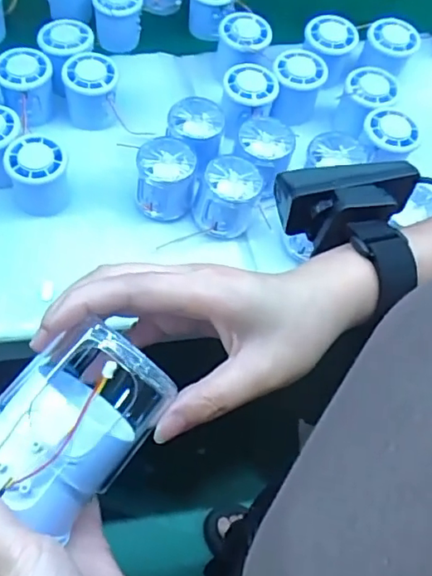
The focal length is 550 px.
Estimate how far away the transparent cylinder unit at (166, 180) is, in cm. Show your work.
Edge pixels: (165, 136), (165, 222)
Actual size ~ 8.1 cm
Size in the image = 222 - 136 = 86 px
Distance = focal length * actual size / size in the image = 550 * 8.1 / 86 = 51.8 cm
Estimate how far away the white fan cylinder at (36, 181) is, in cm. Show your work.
Edge pixels: (36, 135), (36, 216)
Actual size ~ 7.5 cm
Size in the image = 216 - 135 = 81 px
Distance = focal length * actual size / size in the image = 550 * 7.5 / 81 = 50.9 cm
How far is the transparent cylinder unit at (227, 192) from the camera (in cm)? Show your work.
Edge pixels: (242, 158), (212, 236)
Actual size ~ 7.9 cm
Size in the image = sqrt((242 - 212)**2 + (236 - 158)**2) = 84 px
Distance = focal length * actual size / size in the image = 550 * 7.9 / 84 = 51.7 cm
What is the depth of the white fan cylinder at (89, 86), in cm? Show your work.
Edge pixels: (91, 52), (90, 130)
Actual size ~ 8.1 cm
Size in the image = sqrt((91 - 90)**2 + (130 - 52)**2) = 78 px
Distance = focal length * actual size / size in the image = 550 * 8.1 / 78 = 57.1 cm
